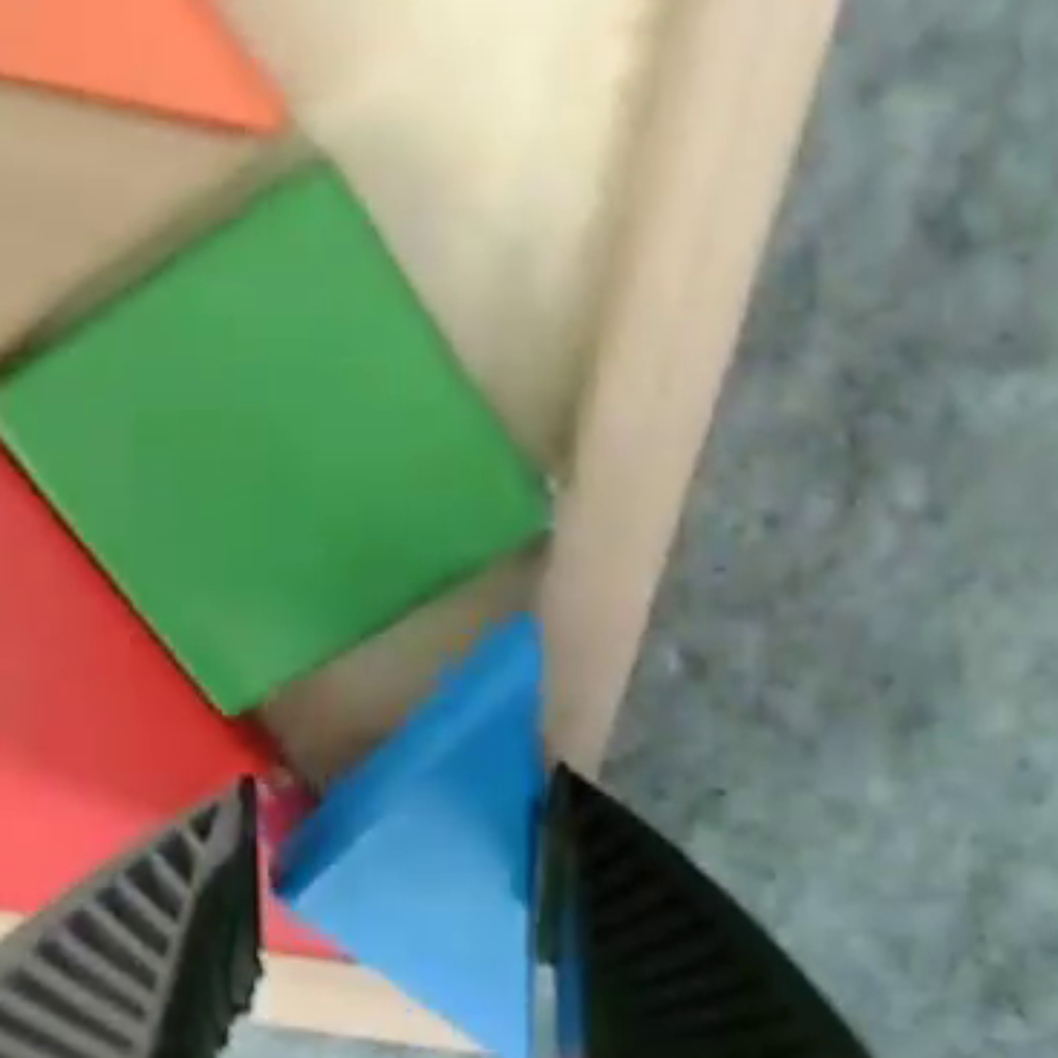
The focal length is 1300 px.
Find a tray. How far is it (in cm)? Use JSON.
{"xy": [687, 373], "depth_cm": 11.6}
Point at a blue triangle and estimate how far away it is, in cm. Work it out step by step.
Position in the image: (454, 860)
Edge pixels: (290, 834), (538, 842)
Apparent span = √((538 − 290)² + (842 − 834)²) = 248 px
Actual span ≈ 2.5 cm
Distance from the camera = focal length × actual span ÷ apparent span = 1300 × 2.5 ÷ 248 = 13.1 cm
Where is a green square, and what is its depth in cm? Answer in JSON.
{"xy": [260, 430], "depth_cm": 11.3}
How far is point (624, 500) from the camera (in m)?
0.121
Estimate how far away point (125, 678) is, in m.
0.123
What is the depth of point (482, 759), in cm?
12.0
